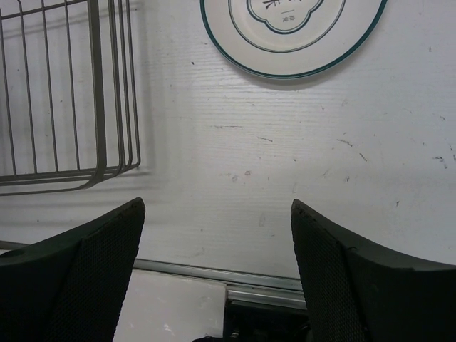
Question: How far left or right of the fingertips is the rack at (70, 135) (cm)? Tell me briefly.
Answer: Roughly 19.1 cm to the left.

Question: How far from the camera would you say the rack at (70, 135) is (cm)? Tell me briefly.
Answer: Roughly 34.4 cm.

